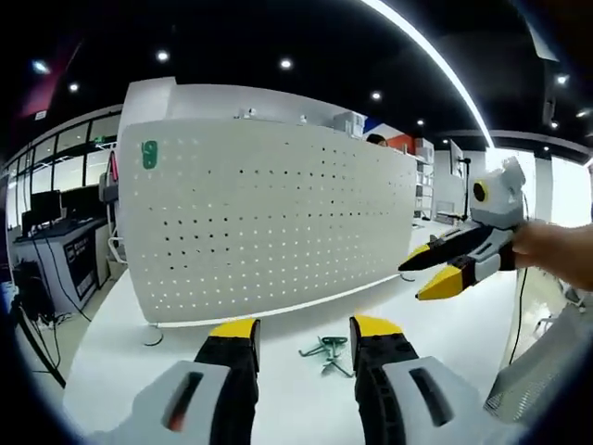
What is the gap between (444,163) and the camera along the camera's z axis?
14.021 ft

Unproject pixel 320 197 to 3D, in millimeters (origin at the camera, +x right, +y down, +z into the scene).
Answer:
(36, -57, 373)

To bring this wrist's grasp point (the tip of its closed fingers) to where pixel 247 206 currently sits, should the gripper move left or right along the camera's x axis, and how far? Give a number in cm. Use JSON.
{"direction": "left", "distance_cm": 8.6}

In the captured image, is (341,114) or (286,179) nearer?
(286,179)

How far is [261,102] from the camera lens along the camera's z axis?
2.46 metres

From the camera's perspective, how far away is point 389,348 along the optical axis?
65 mm

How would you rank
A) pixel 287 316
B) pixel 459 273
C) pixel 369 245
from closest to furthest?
pixel 459 273 < pixel 287 316 < pixel 369 245

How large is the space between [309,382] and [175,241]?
0.976ft

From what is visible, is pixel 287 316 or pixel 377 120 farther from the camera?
pixel 377 120

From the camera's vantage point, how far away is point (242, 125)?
0.920 feet

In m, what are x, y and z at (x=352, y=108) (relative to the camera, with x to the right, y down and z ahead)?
(0.967, -2.235, 3.146)

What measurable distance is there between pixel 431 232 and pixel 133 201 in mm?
1562

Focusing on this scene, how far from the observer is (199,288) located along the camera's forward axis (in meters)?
0.30

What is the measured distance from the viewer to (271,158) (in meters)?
0.32

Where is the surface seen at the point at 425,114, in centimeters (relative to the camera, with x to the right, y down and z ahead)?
(266.4, -240.7, 305.9)

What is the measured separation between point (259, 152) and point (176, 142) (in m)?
0.14

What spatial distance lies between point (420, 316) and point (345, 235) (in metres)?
0.26

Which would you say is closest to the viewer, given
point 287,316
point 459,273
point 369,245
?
point 459,273

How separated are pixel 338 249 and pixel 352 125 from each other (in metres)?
2.78

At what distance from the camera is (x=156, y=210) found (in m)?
0.25

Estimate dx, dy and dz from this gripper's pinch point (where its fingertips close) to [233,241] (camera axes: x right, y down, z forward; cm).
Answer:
(-11.3, -2.6, 19.1)

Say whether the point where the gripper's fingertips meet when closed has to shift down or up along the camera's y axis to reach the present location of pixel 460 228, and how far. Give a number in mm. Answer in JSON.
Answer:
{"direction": "up", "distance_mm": 48}

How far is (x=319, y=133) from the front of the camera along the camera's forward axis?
0.34 m

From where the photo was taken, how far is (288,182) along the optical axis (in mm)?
339

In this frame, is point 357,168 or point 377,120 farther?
point 377,120

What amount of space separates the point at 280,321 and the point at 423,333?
0.29 metres

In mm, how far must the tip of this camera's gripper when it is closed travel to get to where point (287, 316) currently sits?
284
